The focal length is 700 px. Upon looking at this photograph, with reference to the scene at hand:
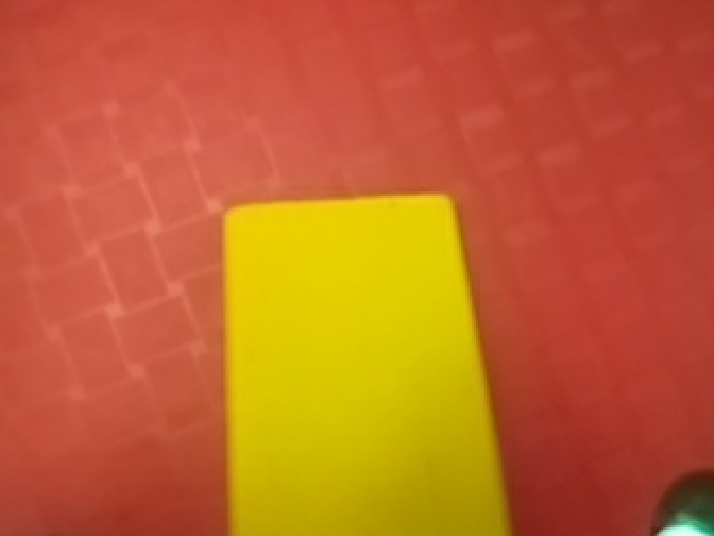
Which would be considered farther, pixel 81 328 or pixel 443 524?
pixel 81 328

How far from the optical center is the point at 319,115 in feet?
0.31

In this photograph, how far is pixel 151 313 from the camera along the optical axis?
3.59 inches

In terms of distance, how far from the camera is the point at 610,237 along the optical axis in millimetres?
93

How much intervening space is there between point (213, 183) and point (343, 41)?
2.6 cm

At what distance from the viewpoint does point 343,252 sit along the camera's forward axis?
86 mm

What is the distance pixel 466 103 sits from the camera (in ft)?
0.31

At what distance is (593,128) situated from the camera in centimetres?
9.5

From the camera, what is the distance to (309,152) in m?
0.09

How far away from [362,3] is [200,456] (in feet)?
0.21

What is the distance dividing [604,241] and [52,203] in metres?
0.07

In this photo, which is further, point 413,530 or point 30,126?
point 30,126

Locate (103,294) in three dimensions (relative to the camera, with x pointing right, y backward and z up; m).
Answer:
(-0.033, -0.092, -0.003)

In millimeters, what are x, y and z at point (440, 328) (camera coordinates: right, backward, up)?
(10, -81, -7)

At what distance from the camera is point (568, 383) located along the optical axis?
90 millimetres

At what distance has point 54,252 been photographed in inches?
3.64

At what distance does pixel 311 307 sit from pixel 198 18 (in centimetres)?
4.4

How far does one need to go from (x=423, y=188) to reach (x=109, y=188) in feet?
0.14

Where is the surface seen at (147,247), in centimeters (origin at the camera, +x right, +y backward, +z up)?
(-2.7, -9.2, 0.3)

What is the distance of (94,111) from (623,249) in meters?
0.07
